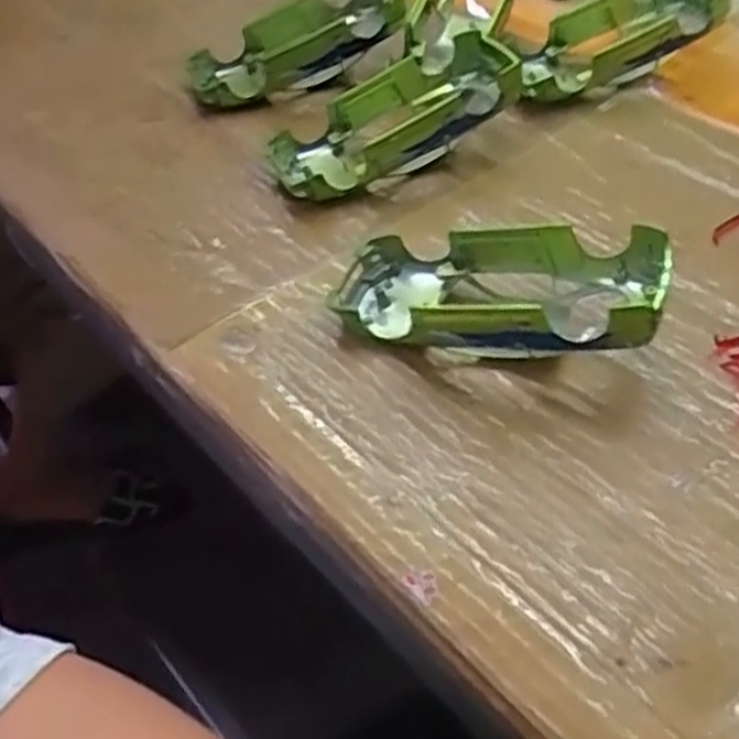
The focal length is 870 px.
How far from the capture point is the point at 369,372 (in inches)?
13.73

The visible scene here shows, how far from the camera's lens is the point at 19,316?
823mm

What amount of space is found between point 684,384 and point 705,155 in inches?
6.79

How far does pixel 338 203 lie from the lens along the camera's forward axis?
0.431 metres

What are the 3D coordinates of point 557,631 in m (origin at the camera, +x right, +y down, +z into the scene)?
(0.057, 0.079, 0.264)

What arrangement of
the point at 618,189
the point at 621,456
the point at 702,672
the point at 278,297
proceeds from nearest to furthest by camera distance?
the point at 702,672, the point at 621,456, the point at 278,297, the point at 618,189

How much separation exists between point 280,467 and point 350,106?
0.721 feet

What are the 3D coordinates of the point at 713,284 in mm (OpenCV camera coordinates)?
(149, -37, 375)

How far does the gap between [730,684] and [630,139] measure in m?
0.305

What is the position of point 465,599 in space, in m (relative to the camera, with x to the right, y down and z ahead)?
(0.030, 0.072, 0.274)

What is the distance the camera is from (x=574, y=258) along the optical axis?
0.355m

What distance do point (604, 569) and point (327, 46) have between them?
349 mm

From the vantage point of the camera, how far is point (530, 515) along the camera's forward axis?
293 millimetres

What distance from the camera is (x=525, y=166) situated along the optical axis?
0.447 m

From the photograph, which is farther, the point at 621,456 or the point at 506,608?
the point at 621,456

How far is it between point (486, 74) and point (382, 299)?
169 mm

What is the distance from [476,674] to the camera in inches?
10.44

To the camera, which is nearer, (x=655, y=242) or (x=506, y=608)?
(x=506, y=608)

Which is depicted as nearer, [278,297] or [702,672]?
[702,672]

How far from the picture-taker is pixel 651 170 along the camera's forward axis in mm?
444

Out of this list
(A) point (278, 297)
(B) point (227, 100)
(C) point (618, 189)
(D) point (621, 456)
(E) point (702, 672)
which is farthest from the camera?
(B) point (227, 100)

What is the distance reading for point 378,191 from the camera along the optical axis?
0.434 metres

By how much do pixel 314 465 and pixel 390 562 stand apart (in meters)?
0.048
